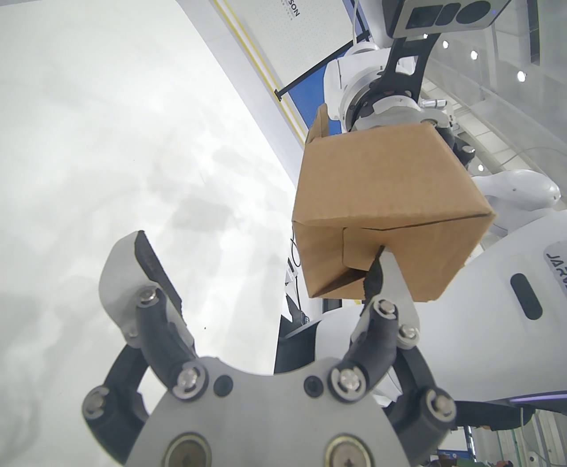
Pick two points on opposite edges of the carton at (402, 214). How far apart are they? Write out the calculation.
True size ≈ 8.2 cm
Endpoints: (293, 227), (489, 204)
Size in pixels = √((489 - 293)² + (227 - 204)²) = 197 px
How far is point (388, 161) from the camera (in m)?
0.108
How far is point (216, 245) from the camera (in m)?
0.358
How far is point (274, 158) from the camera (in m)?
0.666
